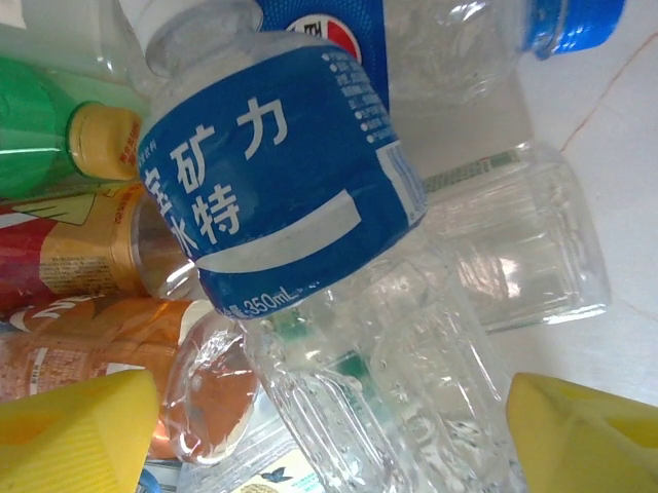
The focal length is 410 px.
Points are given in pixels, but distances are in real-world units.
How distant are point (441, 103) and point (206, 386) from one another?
13.9 cm

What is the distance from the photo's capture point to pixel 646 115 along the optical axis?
6.30 inches

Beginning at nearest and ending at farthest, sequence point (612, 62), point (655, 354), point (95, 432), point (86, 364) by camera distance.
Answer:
point (95, 432), point (86, 364), point (612, 62), point (655, 354)

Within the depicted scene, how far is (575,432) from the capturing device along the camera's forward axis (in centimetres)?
7.0

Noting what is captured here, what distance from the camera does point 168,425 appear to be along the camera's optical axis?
12.0 cm

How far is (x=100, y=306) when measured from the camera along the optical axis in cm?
14.7

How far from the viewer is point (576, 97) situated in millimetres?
162

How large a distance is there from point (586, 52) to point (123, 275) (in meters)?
0.20

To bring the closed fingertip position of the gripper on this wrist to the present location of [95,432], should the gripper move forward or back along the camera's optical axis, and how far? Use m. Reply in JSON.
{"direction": "back", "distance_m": 0.023}

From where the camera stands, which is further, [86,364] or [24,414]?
[86,364]

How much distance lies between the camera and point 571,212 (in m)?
0.12

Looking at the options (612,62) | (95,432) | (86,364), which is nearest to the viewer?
(95,432)

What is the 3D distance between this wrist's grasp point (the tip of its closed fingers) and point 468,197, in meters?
0.08

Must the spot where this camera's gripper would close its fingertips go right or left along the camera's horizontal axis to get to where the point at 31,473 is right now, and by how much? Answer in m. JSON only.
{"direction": "left", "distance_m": 0.043}

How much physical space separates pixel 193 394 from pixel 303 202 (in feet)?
0.26

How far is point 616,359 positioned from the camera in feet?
0.68

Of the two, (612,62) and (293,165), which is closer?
(293,165)

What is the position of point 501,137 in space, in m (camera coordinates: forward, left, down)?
(0.172, -0.075, -0.047)

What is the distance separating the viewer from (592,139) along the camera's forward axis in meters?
0.17

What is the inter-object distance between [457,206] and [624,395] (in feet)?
0.55

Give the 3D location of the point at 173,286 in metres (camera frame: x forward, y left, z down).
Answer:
(0.175, 0.067, 0.017)

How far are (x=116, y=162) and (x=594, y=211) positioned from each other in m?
0.20

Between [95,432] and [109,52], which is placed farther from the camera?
[109,52]

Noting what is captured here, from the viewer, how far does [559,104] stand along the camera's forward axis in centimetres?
16.3

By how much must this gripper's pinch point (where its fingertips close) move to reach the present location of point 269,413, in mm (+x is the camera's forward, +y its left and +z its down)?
(106, 30, 49)

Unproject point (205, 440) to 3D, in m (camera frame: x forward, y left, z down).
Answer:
(0.135, 0.041, 0.065)
